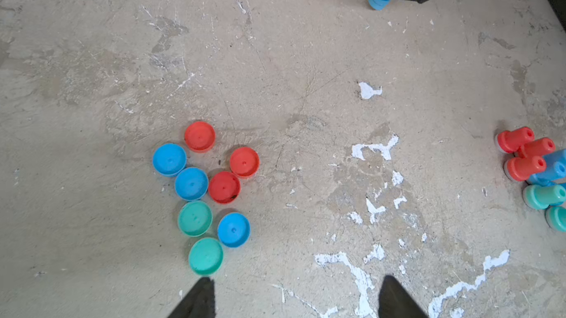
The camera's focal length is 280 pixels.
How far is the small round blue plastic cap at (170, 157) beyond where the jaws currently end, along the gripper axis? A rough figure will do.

~14 cm

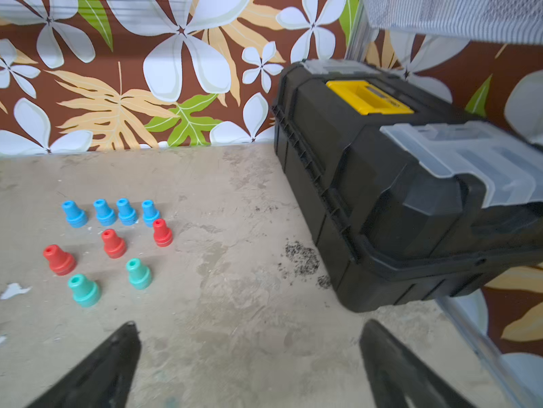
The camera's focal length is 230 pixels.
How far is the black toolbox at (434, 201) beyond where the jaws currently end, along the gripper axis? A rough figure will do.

~10 cm

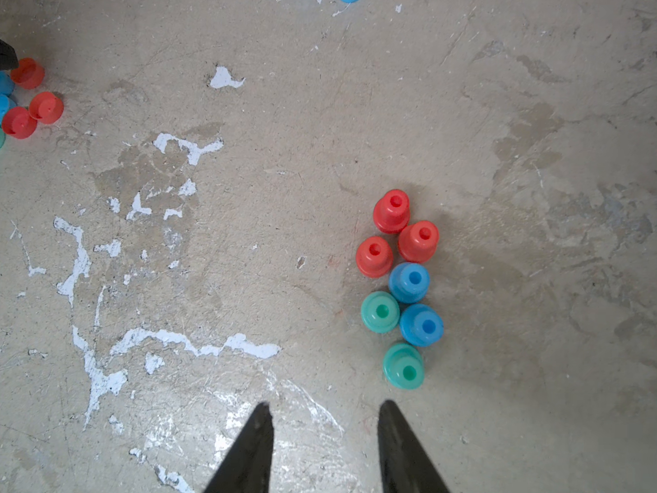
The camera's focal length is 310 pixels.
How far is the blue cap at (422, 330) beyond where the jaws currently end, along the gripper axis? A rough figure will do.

~8 cm

